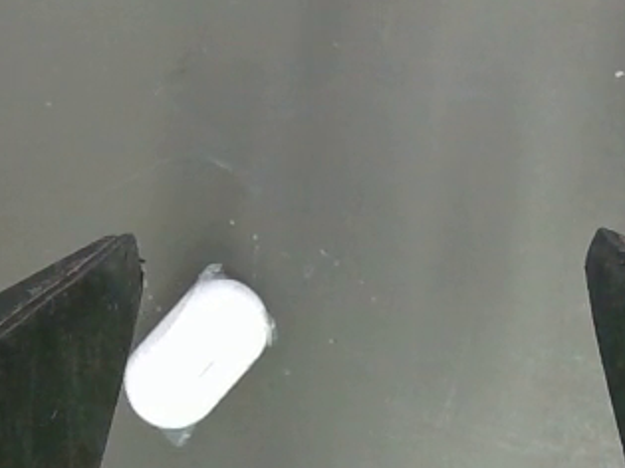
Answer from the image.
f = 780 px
In this image, the depth of the point at <92, 108> is roughly 35.1 cm.
The estimated distance from the point at <469, 217> to the point at <34, 205> is 19.3 cm.
When the point at <100, 357> and the point at <421, 401> are compared by distance to the camera, the closer is the point at <100, 357>.
